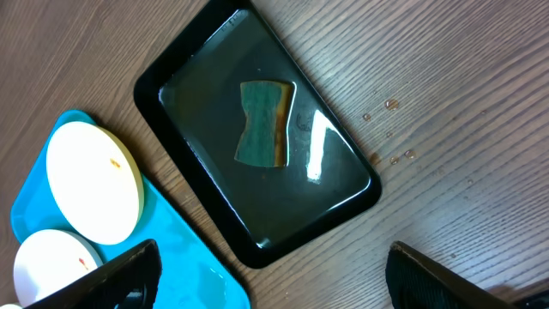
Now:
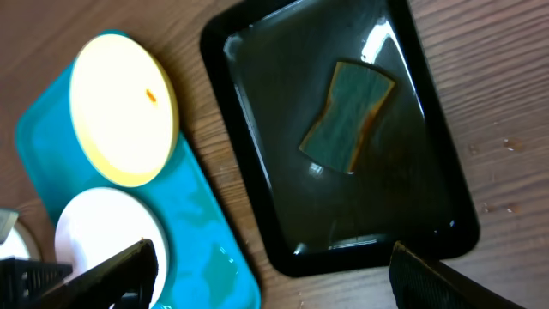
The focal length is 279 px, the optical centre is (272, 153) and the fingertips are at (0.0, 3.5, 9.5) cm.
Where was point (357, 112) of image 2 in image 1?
[266, 117]
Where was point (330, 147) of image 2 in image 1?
[255, 149]
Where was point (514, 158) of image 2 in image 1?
[397, 114]
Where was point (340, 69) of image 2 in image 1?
[243, 88]
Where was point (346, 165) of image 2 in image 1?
[272, 160]
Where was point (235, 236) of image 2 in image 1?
[213, 251]
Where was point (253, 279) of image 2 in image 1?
[239, 285]
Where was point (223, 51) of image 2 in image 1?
[159, 101]
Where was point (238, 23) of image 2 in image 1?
[163, 76]
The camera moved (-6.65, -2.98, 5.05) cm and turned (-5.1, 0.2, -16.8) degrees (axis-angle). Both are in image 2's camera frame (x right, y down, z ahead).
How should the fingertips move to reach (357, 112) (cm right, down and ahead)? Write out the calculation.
Same point in image 1: (266, 117)
Lens distortion: small
Corrected for the turn = (266, 117) rotated by (5.1, -0.2, 16.8) degrees = (279, 91)
Shift in x = 279 - 357 = -78 px
Pixels from centre = 279 - 272 = 7 px
Depth = (focal length * move right - pixels from centre * move ahead) / shift = (279 * (-6.65) - 7 * 5.05) / (-78) = (-1855.35 - 35.35) / (-78) = -1890.7 / (-78) = 24.2 cm
Right of the camera = (x - centre x) * depth / focal length = (357 - 272) * 24.2 / 279 = 7.4 cm
Down from the camera = (y - centre y) * depth / focal length = (112 - 153) * 24.2 / 279 = -3.6 cm
Offset = (right, down, depth) - fingertips = (7.4, -3.6, 24.2) - (0.0, 3.5, 9.5) = (7.4, -7.1, 14.7) cm
Between the fingers? no
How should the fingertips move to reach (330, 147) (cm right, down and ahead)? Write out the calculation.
Same point in image 1: (255, 149)
Lens distortion: small
Corrected for the turn = (255, 149) rotated by (5.1, -0.2, 16.8) degrees = (259, 119)
Shift in x = 259 - 330 = -71 px
Pixels from centre = 259 - 272 = -13 px
Depth = (focal length * move right - pixels from centre * move ahead) / shift = (279 * (-6.65) - (-13) * 5.05) / (-71) = (-1855.35 - (-65.65)) / (-71) = -1789.7 / (-71) = 25.2 cm
Right of the camera = (x - centre x) * depth / focal length = (330 - 272) * 25.2 / 279 = 5.2 cm
Down from the camera = (y - centre y) * depth / focal length = (147 - 153) * 25.2 / 279 = -0.5 cm
Offset = (right, down, depth) - fingertips = (5.2, -0.5, 25.2) - (0.0, 3.5, 9.5) = (5.2, -4.0, 15.7) cm
Between the fingers? no
